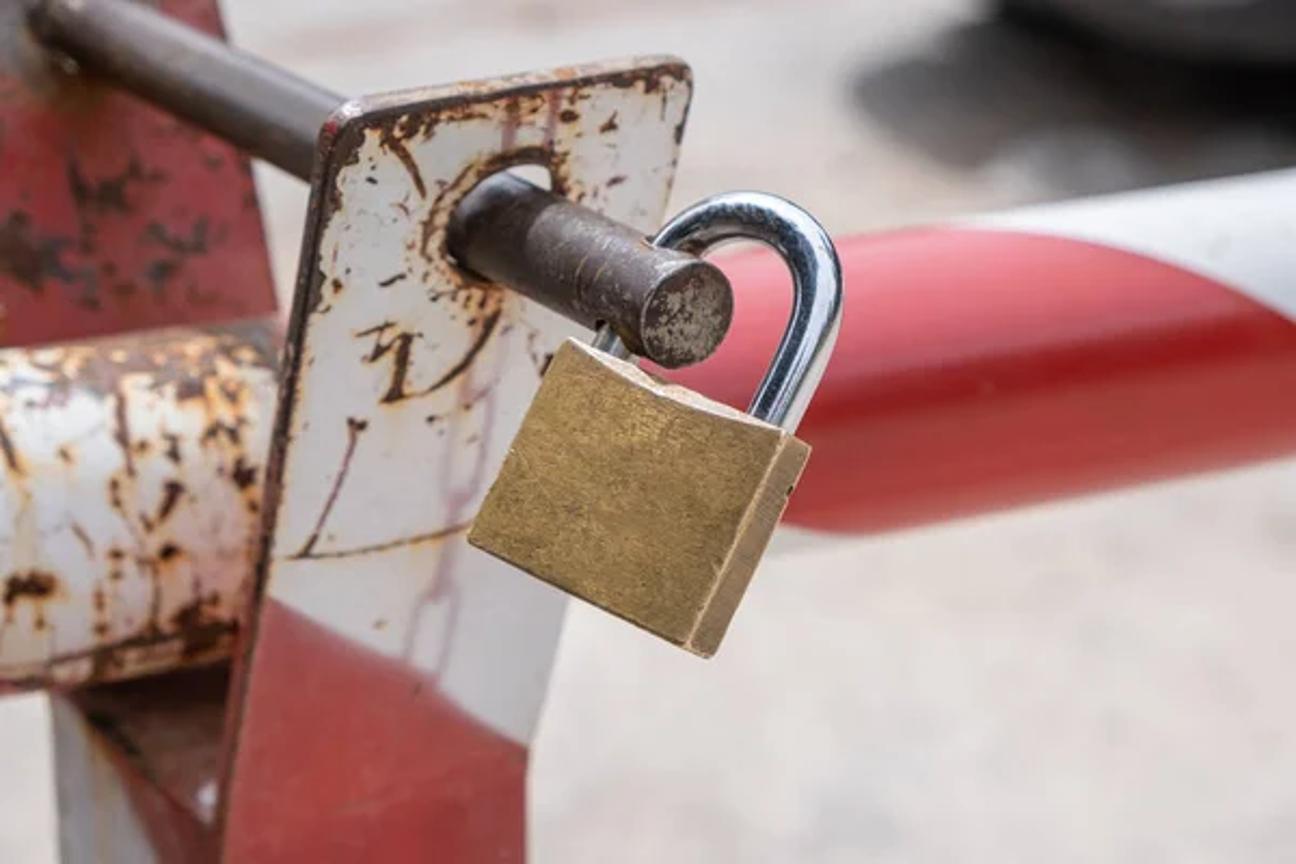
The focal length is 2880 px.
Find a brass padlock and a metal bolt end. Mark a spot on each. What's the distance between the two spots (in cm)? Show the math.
Brass padlock: at (668, 452), depth ≈ 44.7 cm
Metal bolt end: at (685, 314), depth ≈ 47.1 cm
Gap across the image ≈ 2.3 cm
Depth gap = 47.1 - 44.7 = 2.4 cm
Distance = √(gap across the image² + depth gap²) = √(2.3² + 2.4²) = 3.3 cm
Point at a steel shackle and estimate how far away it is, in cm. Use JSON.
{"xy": [806, 290], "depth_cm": 46.8}
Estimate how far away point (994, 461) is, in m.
0.653
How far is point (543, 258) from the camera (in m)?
0.491
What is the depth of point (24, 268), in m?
0.669
